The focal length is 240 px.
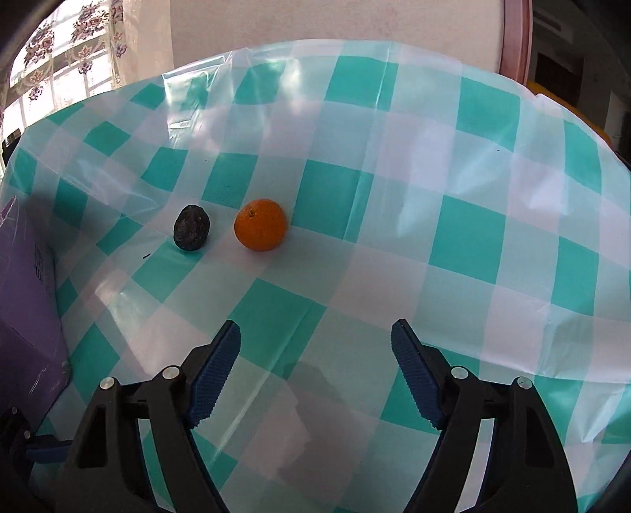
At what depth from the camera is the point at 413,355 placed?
0.284ft

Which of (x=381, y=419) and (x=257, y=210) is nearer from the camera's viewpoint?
(x=381, y=419)

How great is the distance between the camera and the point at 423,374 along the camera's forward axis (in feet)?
0.246

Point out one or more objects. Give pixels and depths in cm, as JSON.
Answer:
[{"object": "checked teal-and-white tablecloth", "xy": [465, 237], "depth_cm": 15.9}, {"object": "dark wrinkled fruit", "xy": [192, 233], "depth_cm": 18.5}]

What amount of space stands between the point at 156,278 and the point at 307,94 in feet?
0.696

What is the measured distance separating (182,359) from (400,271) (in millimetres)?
164

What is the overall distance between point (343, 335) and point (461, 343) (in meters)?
0.082

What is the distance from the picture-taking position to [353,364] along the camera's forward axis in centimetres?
13.3

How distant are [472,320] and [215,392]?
162 millimetres

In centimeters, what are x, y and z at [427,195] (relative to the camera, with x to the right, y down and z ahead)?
(8.5, -5.1, 17.0)

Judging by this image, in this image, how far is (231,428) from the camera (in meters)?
0.106

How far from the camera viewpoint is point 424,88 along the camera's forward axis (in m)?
0.151

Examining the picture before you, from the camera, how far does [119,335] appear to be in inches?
5.41

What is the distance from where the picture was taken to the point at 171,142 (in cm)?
25.5

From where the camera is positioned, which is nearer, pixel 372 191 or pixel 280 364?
pixel 280 364

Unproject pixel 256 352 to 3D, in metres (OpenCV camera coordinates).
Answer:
(-0.037, 0.055, 0.139)

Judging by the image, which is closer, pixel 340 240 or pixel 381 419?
pixel 381 419

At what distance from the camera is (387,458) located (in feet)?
0.309
